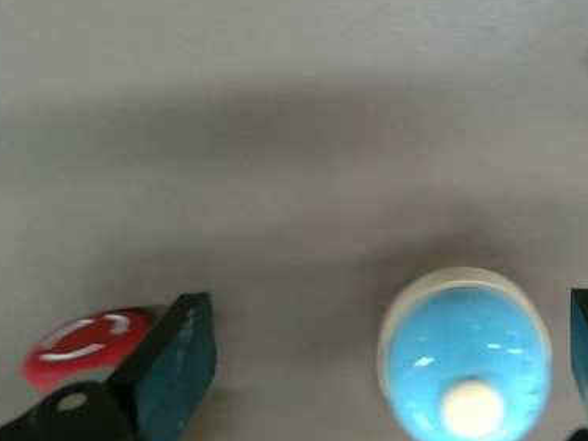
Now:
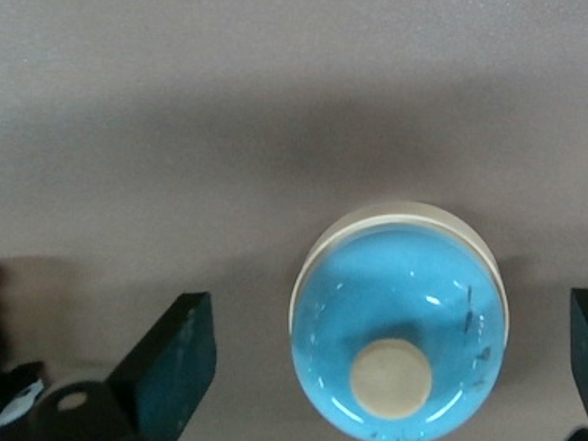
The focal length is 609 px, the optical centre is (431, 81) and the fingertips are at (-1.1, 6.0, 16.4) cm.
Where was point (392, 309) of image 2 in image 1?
[468, 355]
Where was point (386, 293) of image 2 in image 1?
[462, 343]
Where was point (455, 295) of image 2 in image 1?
[511, 344]
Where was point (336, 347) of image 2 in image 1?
[424, 383]
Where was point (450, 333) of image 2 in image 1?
[509, 373]
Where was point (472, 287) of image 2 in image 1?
[524, 337]
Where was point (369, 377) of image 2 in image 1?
[453, 407]
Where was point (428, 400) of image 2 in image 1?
[497, 425]
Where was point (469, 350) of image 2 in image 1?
[523, 387]
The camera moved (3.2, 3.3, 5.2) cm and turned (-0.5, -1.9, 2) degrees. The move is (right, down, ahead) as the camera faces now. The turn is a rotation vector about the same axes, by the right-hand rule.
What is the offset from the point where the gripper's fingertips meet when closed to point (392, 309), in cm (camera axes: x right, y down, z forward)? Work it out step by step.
In image 1: (468, 355)
Lens distortion: small
Corrected for the turn = (468, 355) rotated by (0.5, 1.9, -2) degrees = (498, 348)
Parallax in x = 498 − 392 = 106 px
Pixels from centre = 498 − 431 = 67 px
Depth = (focal length × move right − pixels from centre × move ahead) ÷ parallax = (609 × 3.2 − 67 × 5.2) ÷ 106 = (1948.8 − 348.4) ÷ 106 = 1600.4 ÷ 106 = 15.1 cm
Right of the camera = (x − centre x) × depth ÷ focal length = (392 − 431) × 15.1 ÷ 609 = -1.0 cm
Down from the camera = (y − centre y) × depth ÷ focal length = (309 − 81) × 15.1 ÷ 609 = 5.7 cm
From the fingertips = (right, down, depth) − fingertips = (-1.0, 5.7, 15.1) − (-1.1, 6.0, 16.4) = (0.1, -0.3, -1.3) cm
Would closing now pinch that exact spot? yes
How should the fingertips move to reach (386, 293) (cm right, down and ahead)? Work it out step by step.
In image 1: (462, 343)
Lens distortion: small
Corrected for the turn = (462, 343) rotated by (0.5, 1.9, -2) degrees = (491, 336)
Parallax in x = 491 − 386 = 105 px
Pixels from centre = 491 − 431 = 60 px
Depth = (focal length × move right − pixels from centre × move ahead) ÷ parallax = (609 × 3.2 − 60 × 5.2) ÷ 105 = (1948.8 − 312) ÷ 105 = 1636.8 ÷ 105 = 15.6 cm
Right of the camera = (x − centre x) × depth ÷ focal length = (386 − 431) × 15.6 ÷ 609 = -1.2 cm
Down from the camera = (y − centre y) × depth ÷ focal length = (293 − 81) × 15.6 ÷ 609 = 5.4 cm
From the fingertips = (right, down, depth) − fingertips = (-1.2, 5.4, 15.6) − (-1.1, 6.0, 16.4) = (-0.1, -0.6, -0.8) cm
Would closing now pinch that exact spot? yes
